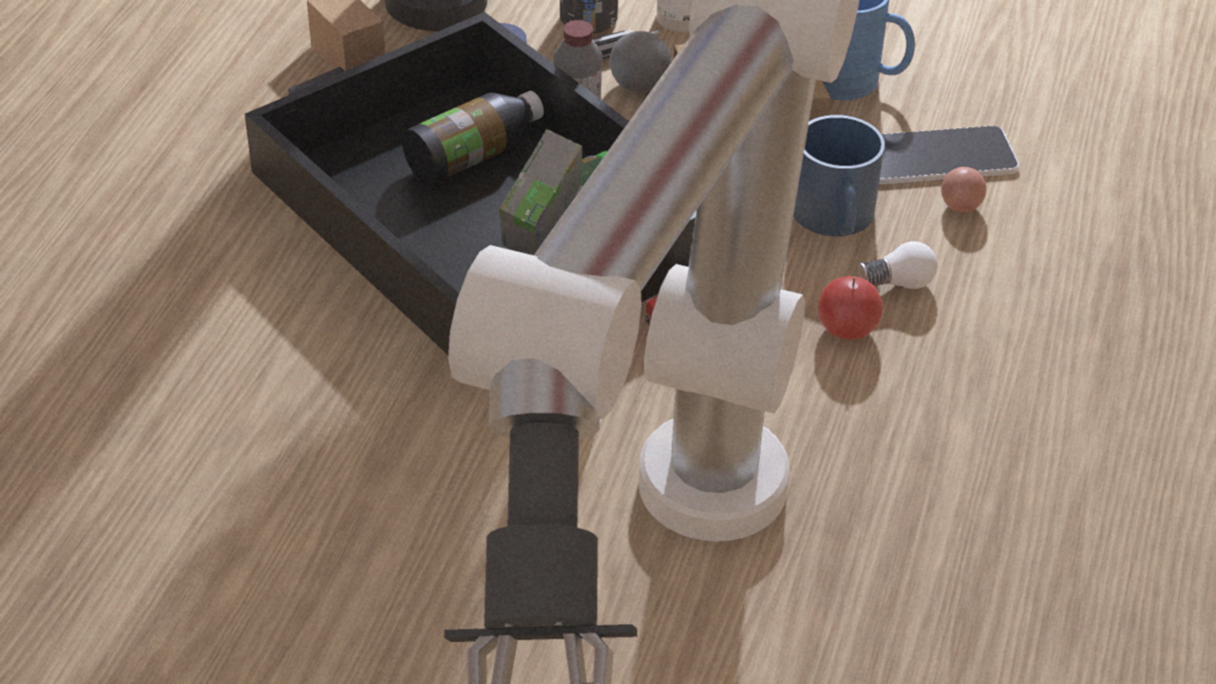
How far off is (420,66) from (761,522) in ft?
2.266

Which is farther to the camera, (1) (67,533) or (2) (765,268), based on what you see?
(1) (67,533)

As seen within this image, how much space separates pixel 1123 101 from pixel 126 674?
4.053 ft

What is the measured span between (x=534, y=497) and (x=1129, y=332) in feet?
2.643

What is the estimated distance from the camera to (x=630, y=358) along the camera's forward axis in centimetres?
144.9

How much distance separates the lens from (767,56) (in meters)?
1.471

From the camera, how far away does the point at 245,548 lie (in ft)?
5.632

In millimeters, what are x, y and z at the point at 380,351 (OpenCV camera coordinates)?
(-213, 8, 1897)

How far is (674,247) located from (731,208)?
0.378 meters

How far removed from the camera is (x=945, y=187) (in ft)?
6.708

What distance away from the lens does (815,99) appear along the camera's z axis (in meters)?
2.119

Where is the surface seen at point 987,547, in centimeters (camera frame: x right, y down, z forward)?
(32.5, 17.6, 173.5)

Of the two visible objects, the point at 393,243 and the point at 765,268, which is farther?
the point at 393,243

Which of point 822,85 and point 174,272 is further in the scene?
point 822,85

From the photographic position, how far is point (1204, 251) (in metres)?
2.028

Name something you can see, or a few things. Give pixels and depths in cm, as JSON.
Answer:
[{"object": "ball", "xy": [639, 61], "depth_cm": 215.5}]

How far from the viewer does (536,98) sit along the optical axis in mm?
2113

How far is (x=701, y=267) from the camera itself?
159.9cm
